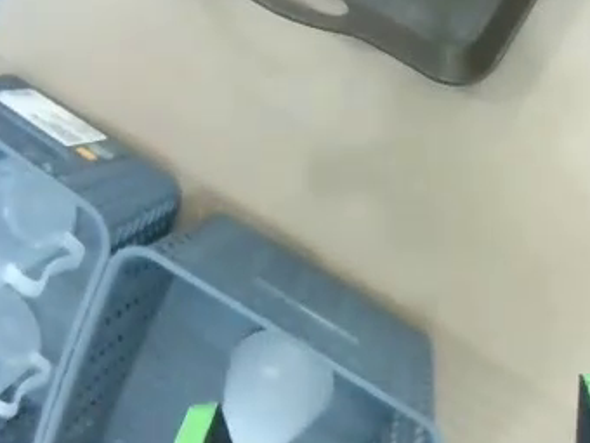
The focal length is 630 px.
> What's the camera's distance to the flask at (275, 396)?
It's 0.417 m away.
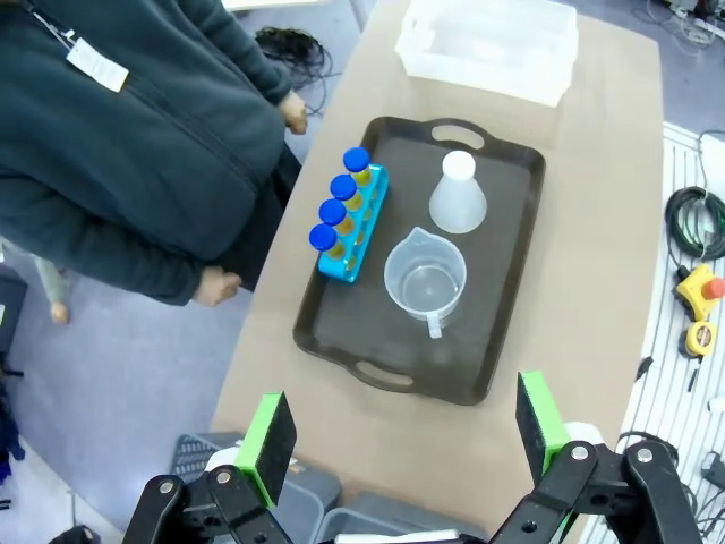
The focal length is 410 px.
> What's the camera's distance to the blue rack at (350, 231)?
It's 0.565 m away.
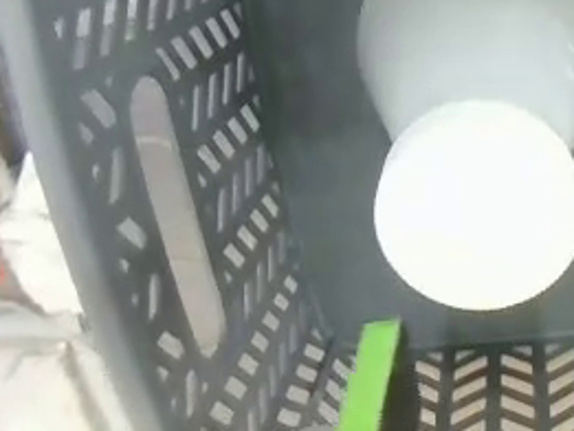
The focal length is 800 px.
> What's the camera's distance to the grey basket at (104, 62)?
It's 0.192 m away.
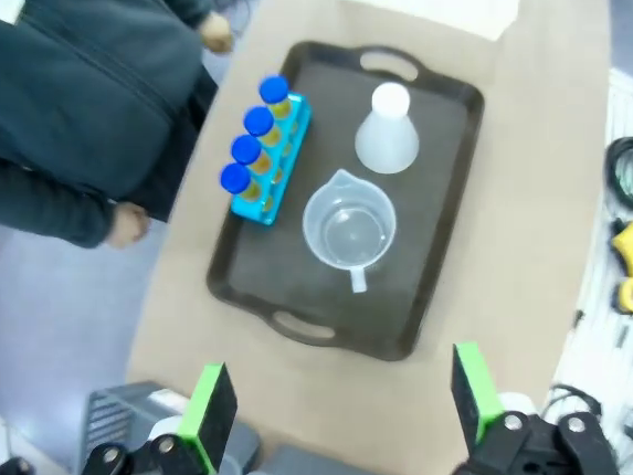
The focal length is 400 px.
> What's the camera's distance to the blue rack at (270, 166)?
It's 0.492 m away.
